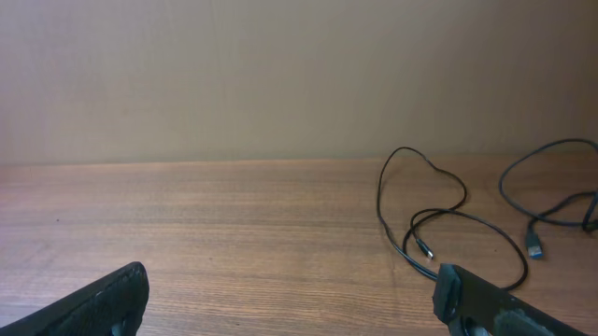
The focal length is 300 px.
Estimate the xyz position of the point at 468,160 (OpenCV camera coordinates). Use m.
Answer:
(0.325, -0.014, 0.566)

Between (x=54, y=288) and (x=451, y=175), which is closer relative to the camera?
(x=54, y=288)

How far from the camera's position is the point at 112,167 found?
67.4 cm

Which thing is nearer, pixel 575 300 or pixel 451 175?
pixel 575 300

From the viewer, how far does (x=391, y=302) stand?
0.302m

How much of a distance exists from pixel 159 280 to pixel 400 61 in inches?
20.10

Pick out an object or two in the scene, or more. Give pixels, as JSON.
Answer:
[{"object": "looped cable", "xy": [422, 210]}]

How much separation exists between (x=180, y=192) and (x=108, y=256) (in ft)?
0.545

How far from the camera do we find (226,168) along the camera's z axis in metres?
0.619

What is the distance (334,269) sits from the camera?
34.8 centimetres

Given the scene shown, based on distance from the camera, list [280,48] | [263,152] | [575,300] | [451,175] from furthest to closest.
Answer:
[263,152] → [280,48] → [451,175] → [575,300]

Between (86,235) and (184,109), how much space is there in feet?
0.982

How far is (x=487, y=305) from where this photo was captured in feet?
0.238

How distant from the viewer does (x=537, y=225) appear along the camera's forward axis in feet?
1.266

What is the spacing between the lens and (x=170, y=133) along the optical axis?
0.660 meters

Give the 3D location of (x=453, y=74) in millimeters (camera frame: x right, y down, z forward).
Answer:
(283, -167, 540)

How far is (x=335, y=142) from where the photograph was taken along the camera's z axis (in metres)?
0.625

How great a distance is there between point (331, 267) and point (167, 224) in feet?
0.853
